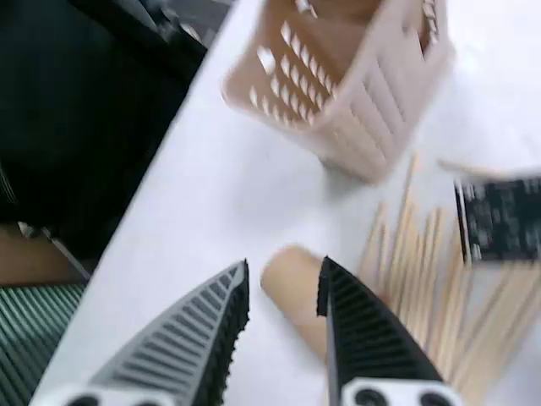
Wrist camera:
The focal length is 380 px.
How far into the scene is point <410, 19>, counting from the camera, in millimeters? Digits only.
230
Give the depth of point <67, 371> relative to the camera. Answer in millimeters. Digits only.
488
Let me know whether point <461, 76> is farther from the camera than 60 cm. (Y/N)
N
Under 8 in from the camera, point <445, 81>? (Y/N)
N
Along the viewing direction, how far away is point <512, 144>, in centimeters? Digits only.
29.0
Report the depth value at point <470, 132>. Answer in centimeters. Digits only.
30.5
